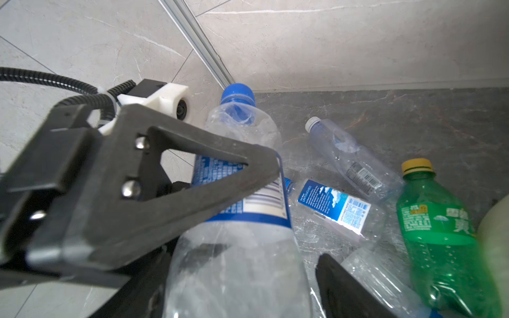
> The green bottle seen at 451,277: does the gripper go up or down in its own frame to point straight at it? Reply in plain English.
Move down.
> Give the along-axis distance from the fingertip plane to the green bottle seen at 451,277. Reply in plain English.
0.045 m from the fingertips.
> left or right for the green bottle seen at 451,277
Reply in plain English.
Right, that's it.
